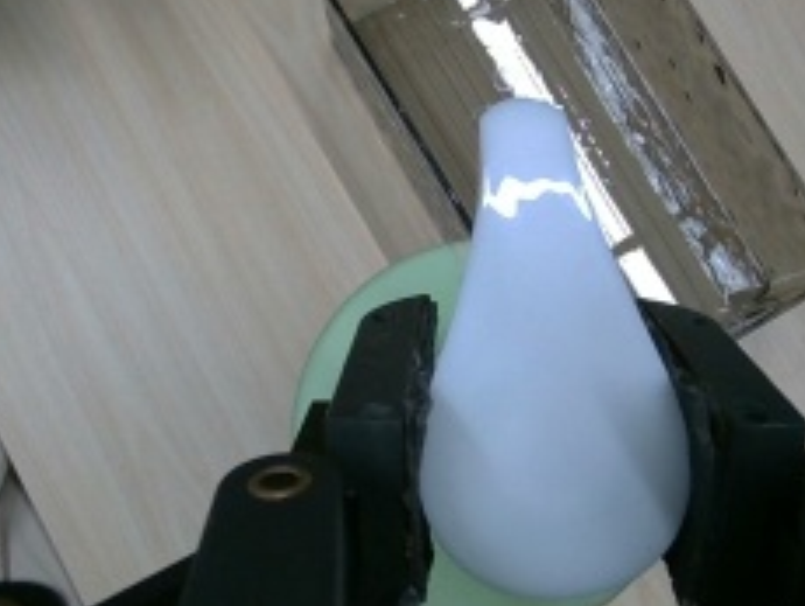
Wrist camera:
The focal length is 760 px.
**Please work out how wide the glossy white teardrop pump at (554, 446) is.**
About 0.026 m

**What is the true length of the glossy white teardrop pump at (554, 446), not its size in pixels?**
About 0.051 m

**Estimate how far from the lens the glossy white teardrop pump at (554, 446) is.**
About 0.087 m

